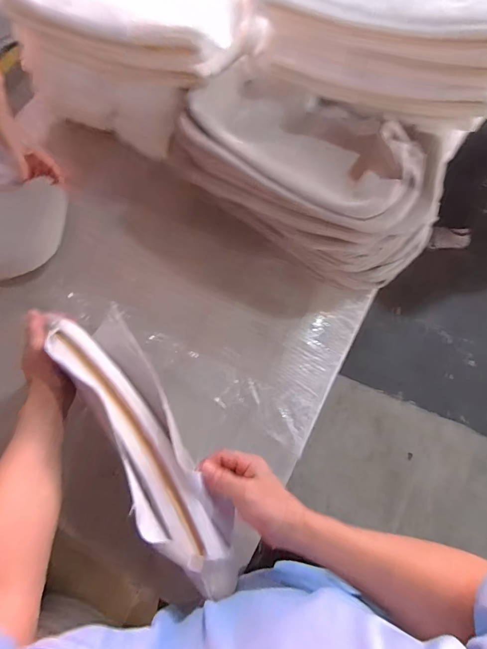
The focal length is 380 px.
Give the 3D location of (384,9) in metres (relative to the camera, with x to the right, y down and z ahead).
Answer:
(0.230, -0.513, 0.617)

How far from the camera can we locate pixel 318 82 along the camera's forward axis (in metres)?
0.742

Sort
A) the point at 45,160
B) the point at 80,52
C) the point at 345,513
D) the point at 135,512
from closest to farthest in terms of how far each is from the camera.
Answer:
the point at 135,512, the point at 80,52, the point at 45,160, the point at 345,513

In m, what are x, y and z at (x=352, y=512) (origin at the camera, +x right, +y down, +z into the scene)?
(0.364, 0.630, 1.270)

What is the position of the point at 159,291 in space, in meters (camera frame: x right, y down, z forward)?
(-0.175, -0.068, 0.786)

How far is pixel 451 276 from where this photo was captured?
1499mm

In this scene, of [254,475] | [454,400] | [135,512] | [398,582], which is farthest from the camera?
[454,400]

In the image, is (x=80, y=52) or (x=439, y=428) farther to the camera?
(x=439, y=428)

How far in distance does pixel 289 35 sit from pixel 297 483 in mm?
1230

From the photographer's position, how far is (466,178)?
1443 millimetres

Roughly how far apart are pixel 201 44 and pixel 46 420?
2.147ft

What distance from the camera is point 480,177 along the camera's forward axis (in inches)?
55.76

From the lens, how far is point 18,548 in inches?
15.10

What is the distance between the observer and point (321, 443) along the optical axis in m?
1.292

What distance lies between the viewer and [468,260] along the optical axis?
1.494 meters

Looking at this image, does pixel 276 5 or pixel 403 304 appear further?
pixel 403 304

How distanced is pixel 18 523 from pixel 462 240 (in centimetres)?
166.5

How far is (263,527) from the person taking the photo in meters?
0.422

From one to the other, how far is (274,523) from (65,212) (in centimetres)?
74.8

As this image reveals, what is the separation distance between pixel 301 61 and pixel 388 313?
1090 mm

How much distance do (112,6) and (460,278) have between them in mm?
1411

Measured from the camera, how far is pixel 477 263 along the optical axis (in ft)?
4.861

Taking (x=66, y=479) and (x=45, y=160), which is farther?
(x=45, y=160)
